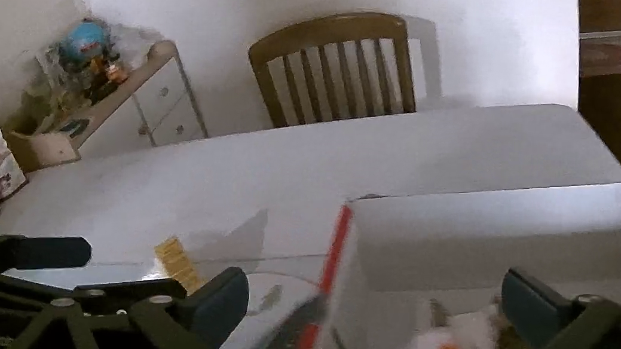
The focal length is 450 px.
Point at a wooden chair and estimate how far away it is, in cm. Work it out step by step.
Location: (333, 73)
Edges: (254, 77), (410, 59)
Apparent size = √((410 - 254)² + (77 - 59)²) = 157 px
Actual size ≈ 42.8 cm
Depth = focal length × actual size / apparent size = 450 × 42.8 / 157 = 122.7 cm
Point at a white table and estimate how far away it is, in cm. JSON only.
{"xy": [321, 163], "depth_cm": 60.0}
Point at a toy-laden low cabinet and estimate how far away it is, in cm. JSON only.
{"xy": [100, 91], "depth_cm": 103.7}
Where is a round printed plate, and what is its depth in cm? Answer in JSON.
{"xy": [273, 294], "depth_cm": 41.9}
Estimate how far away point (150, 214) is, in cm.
57.7
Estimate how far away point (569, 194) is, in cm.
31.4
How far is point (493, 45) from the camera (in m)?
1.267
